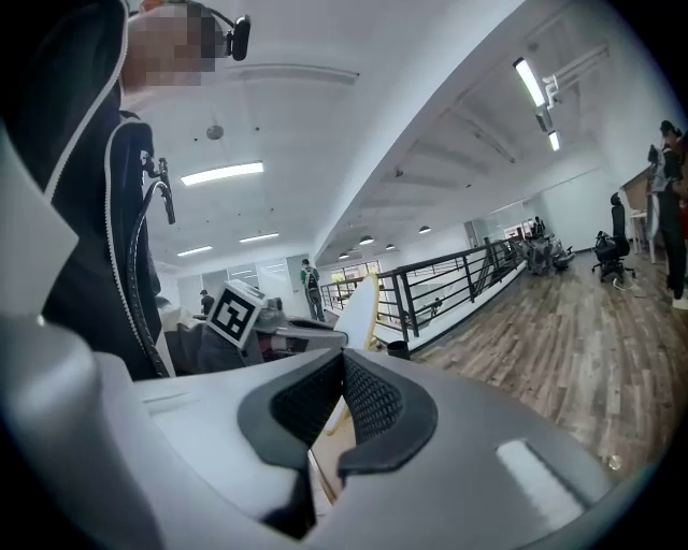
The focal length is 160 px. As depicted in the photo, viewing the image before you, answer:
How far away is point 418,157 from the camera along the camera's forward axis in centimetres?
333.6

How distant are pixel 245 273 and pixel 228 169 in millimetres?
4395

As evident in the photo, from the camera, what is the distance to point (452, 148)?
9.831 ft

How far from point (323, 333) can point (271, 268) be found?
597.2 centimetres

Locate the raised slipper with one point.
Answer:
(360, 306)

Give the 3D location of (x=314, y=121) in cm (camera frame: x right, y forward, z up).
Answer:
(-48.1, 206.2, 236.9)

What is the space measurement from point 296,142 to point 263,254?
4.117m

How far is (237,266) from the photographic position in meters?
5.243

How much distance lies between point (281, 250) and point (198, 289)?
11.356 ft

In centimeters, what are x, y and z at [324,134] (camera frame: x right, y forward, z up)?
(-35.3, 235.6, 234.7)

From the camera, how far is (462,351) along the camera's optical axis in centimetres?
136.1

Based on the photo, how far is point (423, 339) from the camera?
179.9cm

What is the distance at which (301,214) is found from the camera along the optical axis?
5.380 m

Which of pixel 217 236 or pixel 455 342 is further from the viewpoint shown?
pixel 217 236

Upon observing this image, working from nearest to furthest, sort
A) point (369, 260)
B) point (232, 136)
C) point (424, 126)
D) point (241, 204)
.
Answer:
point (424, 126), point (232, 136), point (241, 204), point (369, 260)

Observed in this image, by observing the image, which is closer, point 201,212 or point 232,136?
point 232,136

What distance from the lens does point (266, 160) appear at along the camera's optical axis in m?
2.676

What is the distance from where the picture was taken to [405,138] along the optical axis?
46.79 inches
